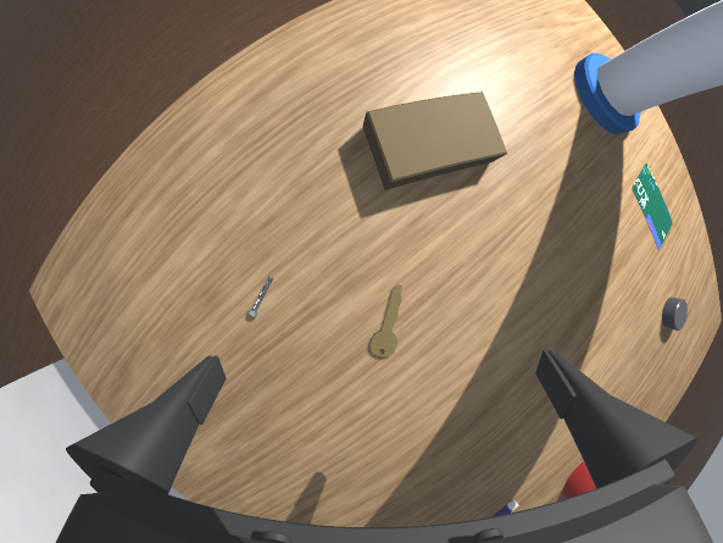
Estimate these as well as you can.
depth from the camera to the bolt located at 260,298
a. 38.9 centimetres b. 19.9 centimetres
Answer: b
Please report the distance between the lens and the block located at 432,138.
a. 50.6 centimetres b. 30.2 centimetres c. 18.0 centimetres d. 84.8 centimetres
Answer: c
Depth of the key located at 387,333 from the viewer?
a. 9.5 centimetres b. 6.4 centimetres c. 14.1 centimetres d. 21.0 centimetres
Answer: d
